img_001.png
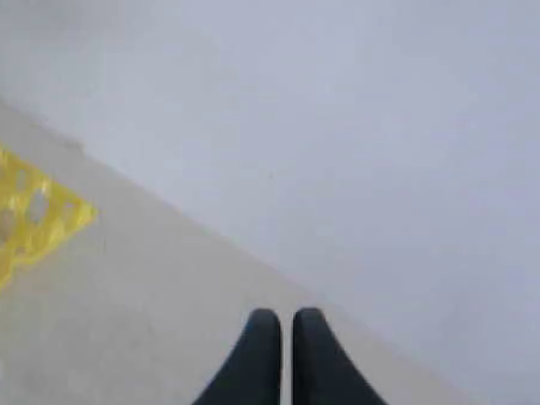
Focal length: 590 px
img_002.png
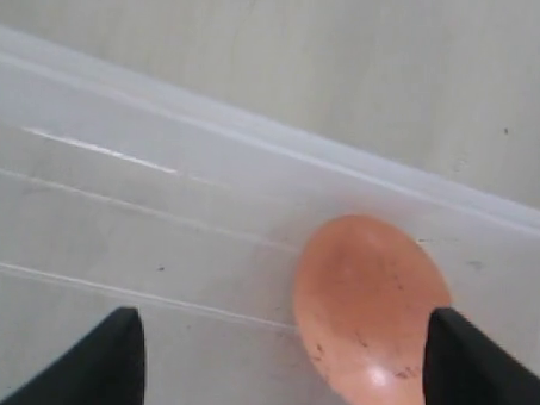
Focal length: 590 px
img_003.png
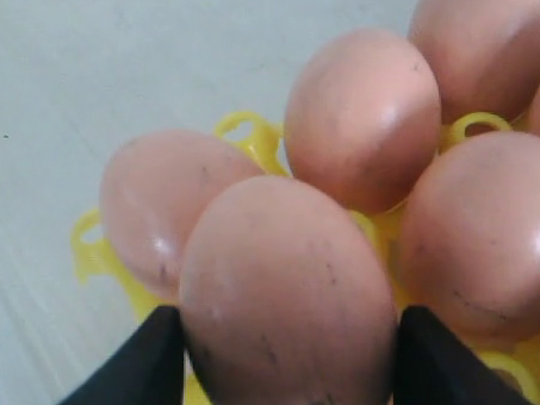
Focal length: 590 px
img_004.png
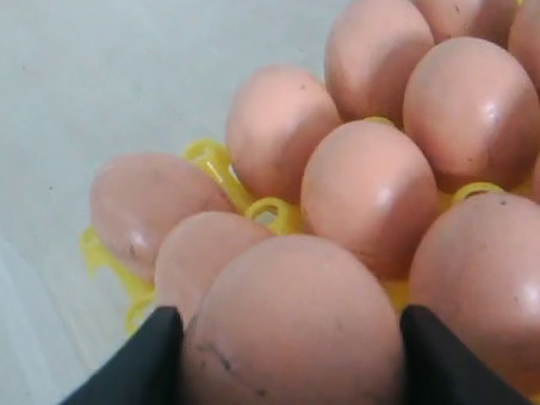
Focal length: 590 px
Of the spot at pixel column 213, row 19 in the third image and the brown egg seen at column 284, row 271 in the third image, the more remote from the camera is the spot at pixel column 213, row 19 in the third image.
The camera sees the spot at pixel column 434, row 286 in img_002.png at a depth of 16.4 centimetres.
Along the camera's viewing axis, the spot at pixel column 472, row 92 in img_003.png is 16.4 centimetres out.
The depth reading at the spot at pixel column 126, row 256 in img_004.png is 19.5 centimetres.
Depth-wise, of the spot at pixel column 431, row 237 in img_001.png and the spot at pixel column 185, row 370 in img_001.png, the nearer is the spot at pixel column 185, row 370 in img_001.png.
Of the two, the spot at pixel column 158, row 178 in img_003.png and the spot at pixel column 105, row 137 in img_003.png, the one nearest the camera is the spot at pixel column 158, row 178 in img_003.png.
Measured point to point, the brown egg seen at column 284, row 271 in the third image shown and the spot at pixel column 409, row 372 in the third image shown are 3.1 centimetres apart.
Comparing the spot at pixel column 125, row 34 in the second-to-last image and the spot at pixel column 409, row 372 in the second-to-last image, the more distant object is the spot at pixel column 125, row 34 in the second-to-last image.
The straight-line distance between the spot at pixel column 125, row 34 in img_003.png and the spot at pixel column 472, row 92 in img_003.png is 17.9 centimetres.
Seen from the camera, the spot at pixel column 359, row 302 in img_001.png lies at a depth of 69.9 centimetres.
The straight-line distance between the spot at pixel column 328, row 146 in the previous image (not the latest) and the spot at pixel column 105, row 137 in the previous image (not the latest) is 12.6 centimetres.
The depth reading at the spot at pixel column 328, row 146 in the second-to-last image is 15.0 centimetres.
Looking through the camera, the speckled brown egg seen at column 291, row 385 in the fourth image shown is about 8.7 centimetres away.
